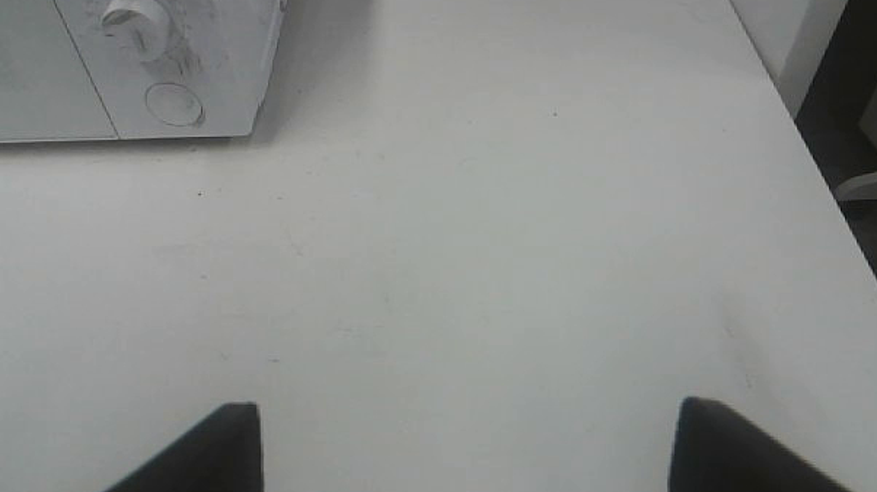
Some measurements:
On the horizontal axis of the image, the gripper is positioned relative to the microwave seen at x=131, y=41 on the right.
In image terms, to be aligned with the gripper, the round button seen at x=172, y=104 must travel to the right.
